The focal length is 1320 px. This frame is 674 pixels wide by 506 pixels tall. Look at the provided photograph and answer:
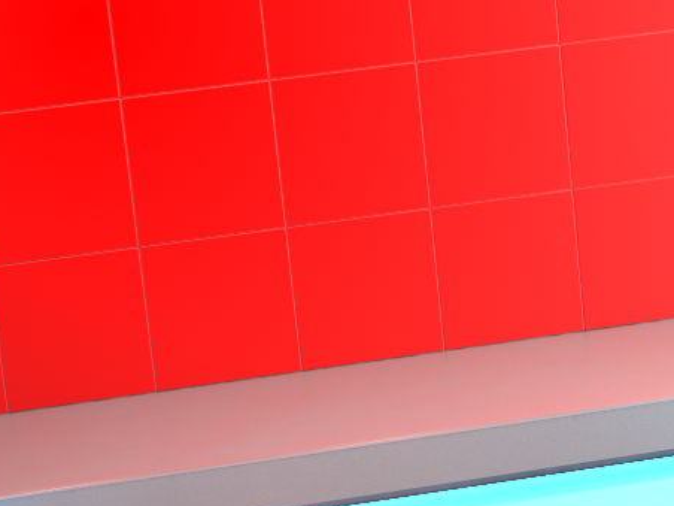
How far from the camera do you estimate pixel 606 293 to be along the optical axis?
15.5 ft

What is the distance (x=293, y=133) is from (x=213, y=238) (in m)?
0.44

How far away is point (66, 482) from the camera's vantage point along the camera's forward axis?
370 cm

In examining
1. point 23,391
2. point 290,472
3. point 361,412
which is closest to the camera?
point 290,472

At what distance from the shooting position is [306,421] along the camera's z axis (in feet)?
13.2

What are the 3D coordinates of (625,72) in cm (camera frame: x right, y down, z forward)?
(98, -62, 459)

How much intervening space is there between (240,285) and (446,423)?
93cm

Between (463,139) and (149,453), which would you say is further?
(463,139)

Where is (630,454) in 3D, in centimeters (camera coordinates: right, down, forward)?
(84, 57, 395)

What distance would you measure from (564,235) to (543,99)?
1.56ft

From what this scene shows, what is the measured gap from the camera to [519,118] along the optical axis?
4.55 m

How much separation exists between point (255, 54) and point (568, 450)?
62.5 inches

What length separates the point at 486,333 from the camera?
4.66 m

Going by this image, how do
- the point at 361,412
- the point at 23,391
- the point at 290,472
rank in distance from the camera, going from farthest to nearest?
the point at 23,391, the point at 361,412, the point at 290,472

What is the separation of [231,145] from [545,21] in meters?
1.14

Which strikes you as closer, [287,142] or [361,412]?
[361,412]

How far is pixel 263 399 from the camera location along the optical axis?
429 centimetres

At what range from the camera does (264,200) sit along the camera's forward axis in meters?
4.43

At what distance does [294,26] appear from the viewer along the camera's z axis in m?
4.35

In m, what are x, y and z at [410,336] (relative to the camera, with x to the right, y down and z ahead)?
(0.25, 0.28, 4.61)

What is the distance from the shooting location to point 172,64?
430 centimetres

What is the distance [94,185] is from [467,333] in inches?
54.3

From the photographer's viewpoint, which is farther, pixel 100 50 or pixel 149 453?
pixel 100 50
